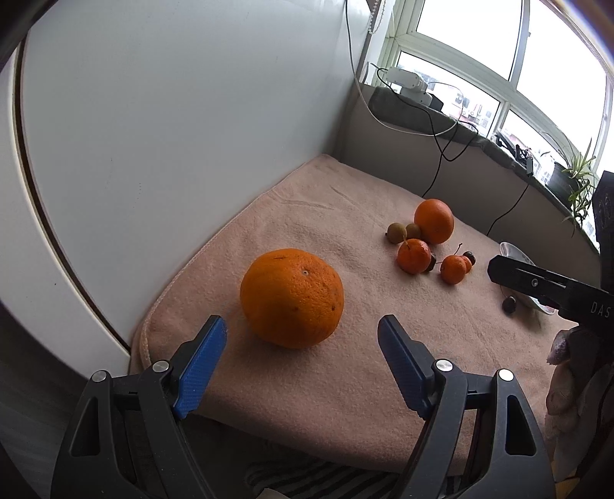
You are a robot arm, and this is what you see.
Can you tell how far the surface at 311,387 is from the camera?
146 mm
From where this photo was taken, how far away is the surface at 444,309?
224 mm
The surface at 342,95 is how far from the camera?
429 mm
